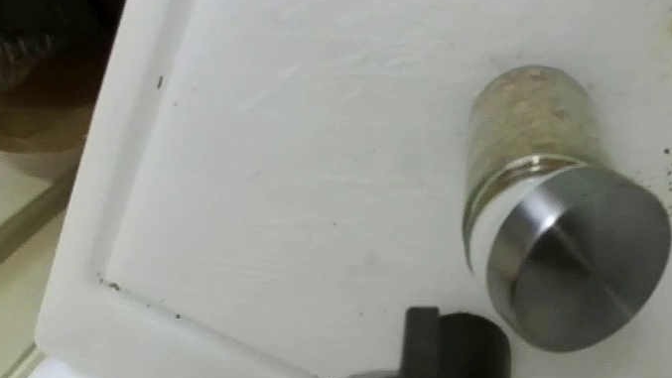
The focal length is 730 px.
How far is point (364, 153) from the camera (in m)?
0.260
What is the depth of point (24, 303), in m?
0.474
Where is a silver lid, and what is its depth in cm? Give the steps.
Pixel: (582, 241)
Edge pixels: (513, 327), (643, 188)
Size in pixels = √((643 - 513)² + (327 - 188)²) = 190 px
Actual size ≈ 4.2 cm
Depth = focal length · actual size / size in pixels = 730 · 4.2 / 190 = 16.1 cm
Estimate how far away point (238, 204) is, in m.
0.276
